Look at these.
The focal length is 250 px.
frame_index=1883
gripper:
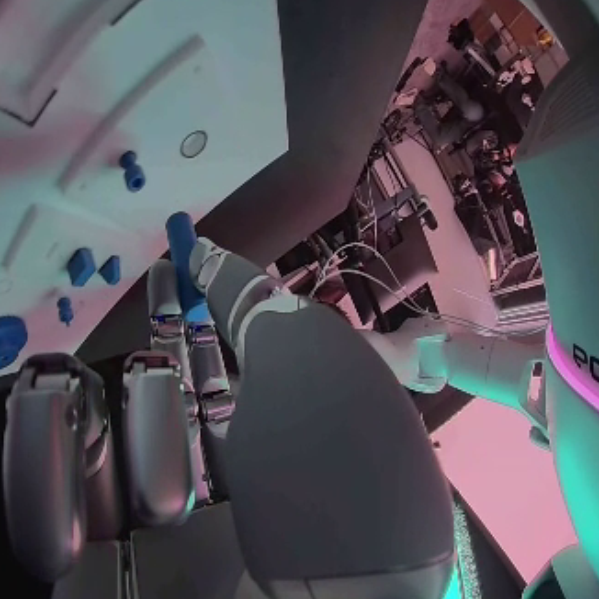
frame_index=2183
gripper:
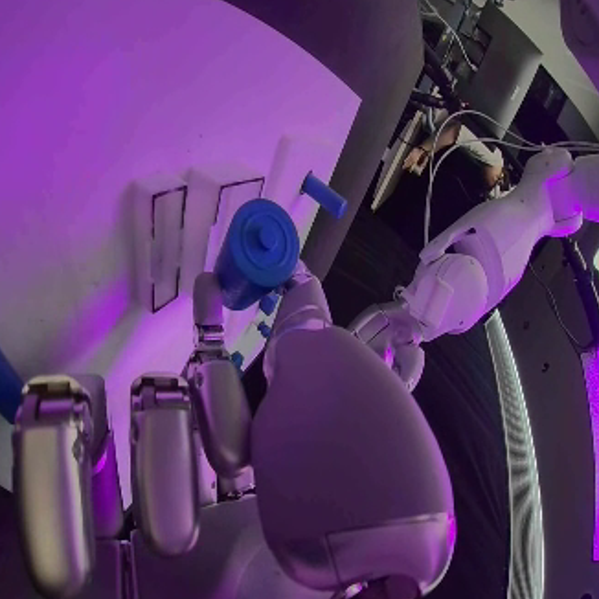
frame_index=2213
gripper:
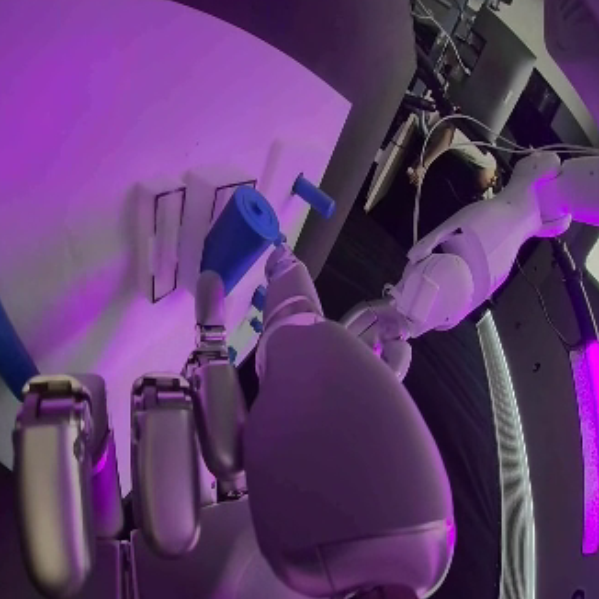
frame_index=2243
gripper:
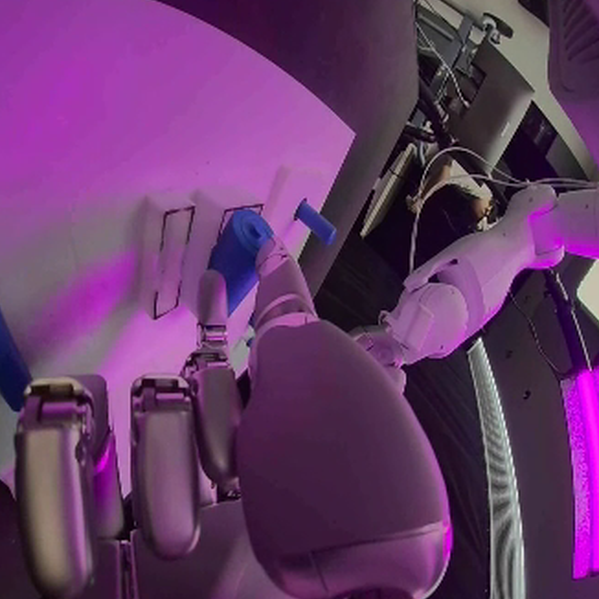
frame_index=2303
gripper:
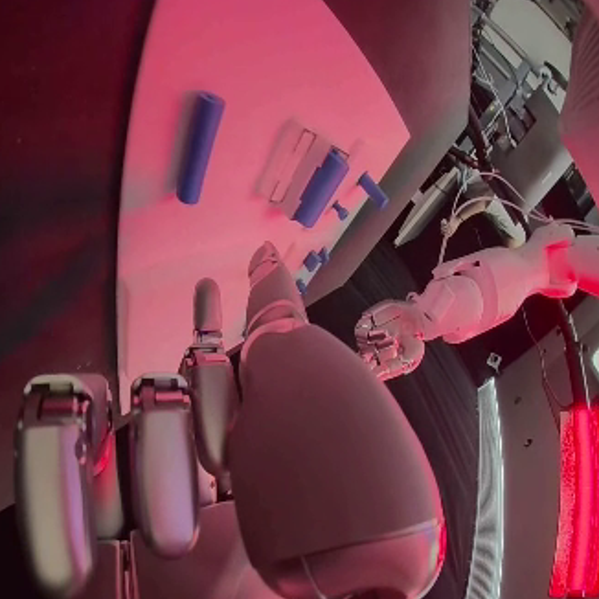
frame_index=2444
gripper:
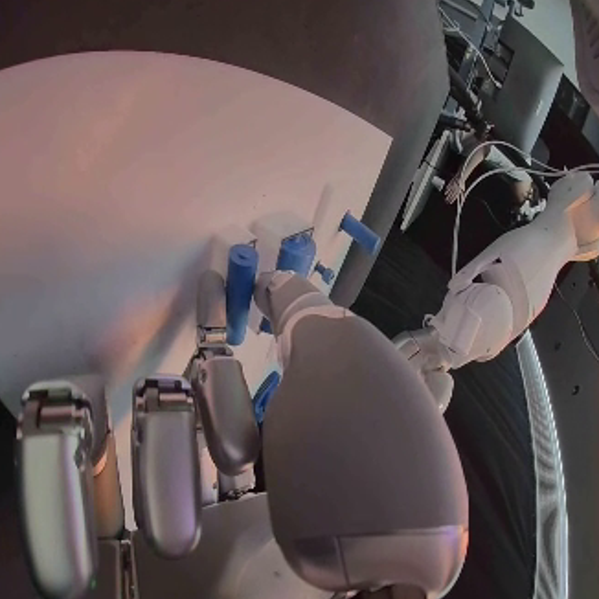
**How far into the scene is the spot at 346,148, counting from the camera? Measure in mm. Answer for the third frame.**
365

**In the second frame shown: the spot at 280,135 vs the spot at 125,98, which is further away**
spot at 280,135

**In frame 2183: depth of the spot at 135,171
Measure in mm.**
82

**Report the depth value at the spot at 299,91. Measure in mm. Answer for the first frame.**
204

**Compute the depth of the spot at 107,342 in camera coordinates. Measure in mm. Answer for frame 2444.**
86

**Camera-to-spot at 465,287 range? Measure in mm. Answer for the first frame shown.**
2793

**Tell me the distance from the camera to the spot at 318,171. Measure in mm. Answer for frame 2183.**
262

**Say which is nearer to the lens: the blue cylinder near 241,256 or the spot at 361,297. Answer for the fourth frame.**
blue cylinder near 241,256

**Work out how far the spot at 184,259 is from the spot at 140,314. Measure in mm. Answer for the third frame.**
43

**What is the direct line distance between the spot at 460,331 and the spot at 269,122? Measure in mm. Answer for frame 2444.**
314

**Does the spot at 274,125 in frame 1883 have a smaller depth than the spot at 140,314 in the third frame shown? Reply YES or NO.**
NO.

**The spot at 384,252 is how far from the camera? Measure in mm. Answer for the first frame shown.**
1466

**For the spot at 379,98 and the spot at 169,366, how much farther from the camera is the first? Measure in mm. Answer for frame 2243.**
121

